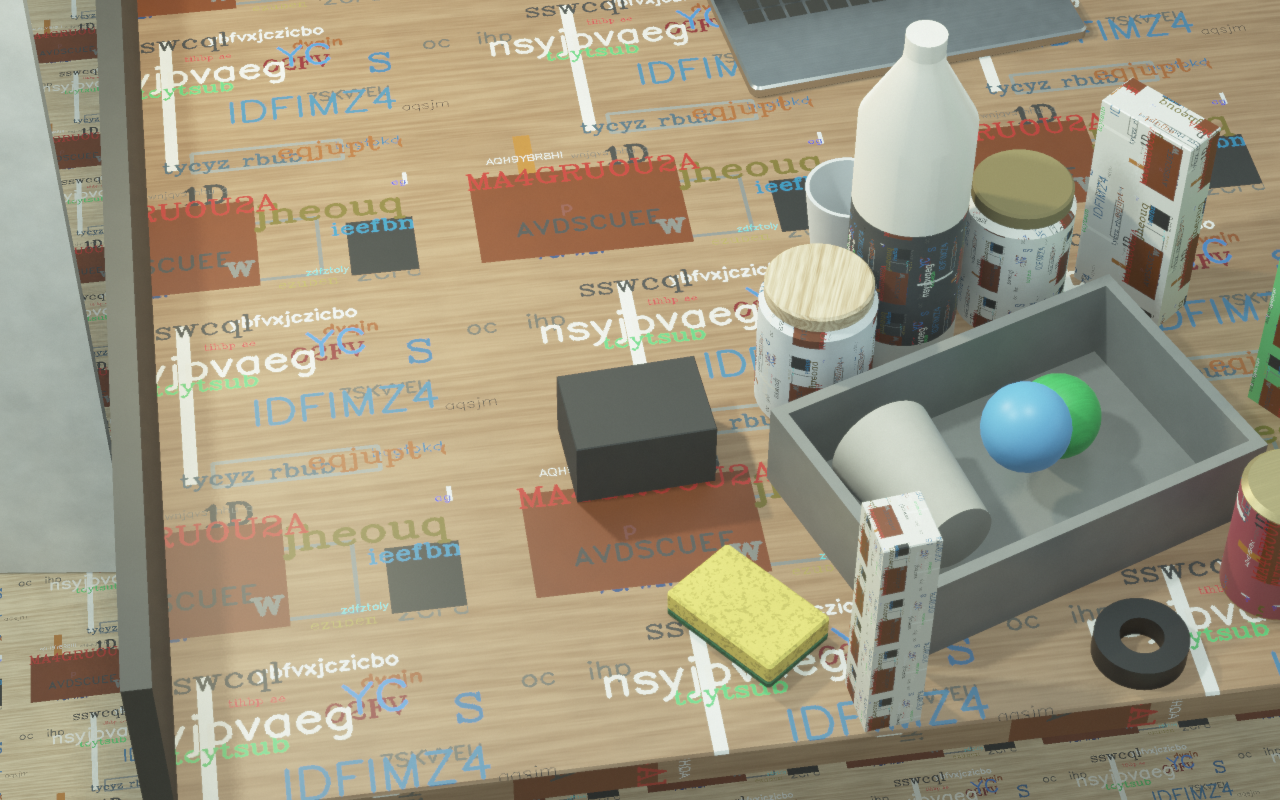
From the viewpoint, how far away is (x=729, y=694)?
202.0 centimetres

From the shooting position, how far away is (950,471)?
2065 millimetres

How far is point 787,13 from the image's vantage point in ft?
8.246

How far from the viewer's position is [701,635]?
2.050 m

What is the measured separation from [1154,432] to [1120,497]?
0.511 ft

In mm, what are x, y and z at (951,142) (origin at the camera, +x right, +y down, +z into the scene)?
(223, -184, 2059)

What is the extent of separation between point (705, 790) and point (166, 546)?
0.921 metres

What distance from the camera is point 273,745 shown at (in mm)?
1988

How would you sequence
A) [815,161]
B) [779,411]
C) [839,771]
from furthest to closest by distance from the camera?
[839,771] → [815,161] → [779,411]

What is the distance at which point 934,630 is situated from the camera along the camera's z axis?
6.648 ft

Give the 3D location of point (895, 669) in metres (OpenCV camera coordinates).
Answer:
(0.173, 0.183, 1.953)

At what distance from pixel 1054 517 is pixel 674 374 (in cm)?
30.1

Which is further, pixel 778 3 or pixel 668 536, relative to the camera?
pixel 778 3

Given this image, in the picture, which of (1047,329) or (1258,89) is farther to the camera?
(1258,89)

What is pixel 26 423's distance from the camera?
2897mm

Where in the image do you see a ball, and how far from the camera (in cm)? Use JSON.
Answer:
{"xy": [1026, 427], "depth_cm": 206.7}

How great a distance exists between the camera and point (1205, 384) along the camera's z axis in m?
2.124

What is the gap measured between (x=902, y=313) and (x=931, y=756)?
86.0 centimetres

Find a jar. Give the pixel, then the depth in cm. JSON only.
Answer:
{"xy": [813, 323], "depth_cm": 210.2}
